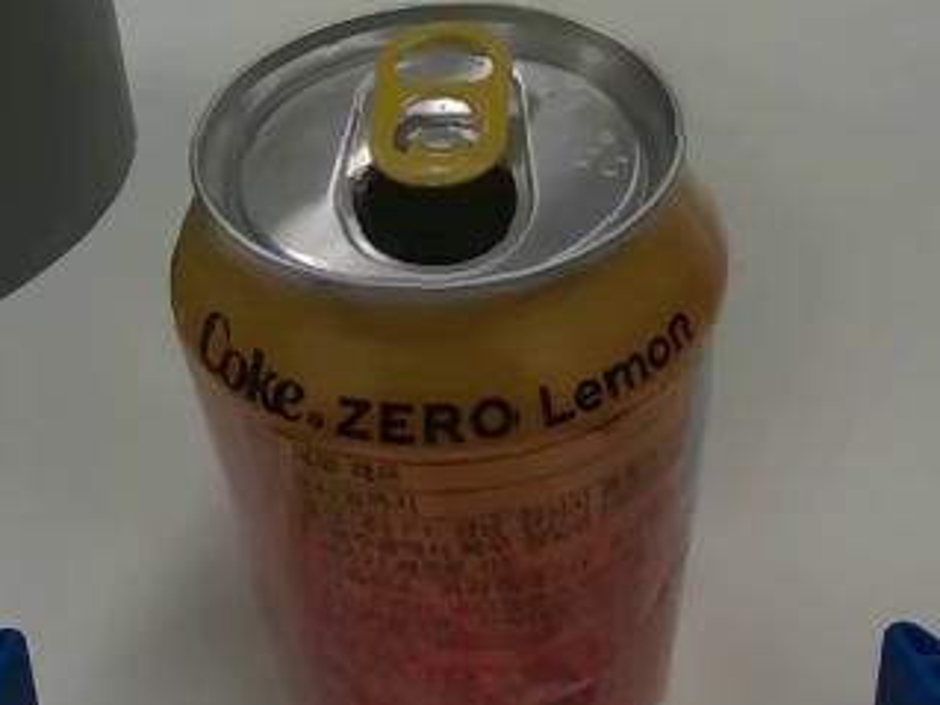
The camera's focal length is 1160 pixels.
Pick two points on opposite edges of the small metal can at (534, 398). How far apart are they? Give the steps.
Physical size ≈ 5.9 cm
Endpoints: (237, 498), (704, 342)
Size in the image = √((704 − 237)² + (498 − 342)²) = 492 px
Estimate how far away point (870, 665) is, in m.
0.219
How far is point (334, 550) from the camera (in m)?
0.136
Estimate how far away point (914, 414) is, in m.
0.263
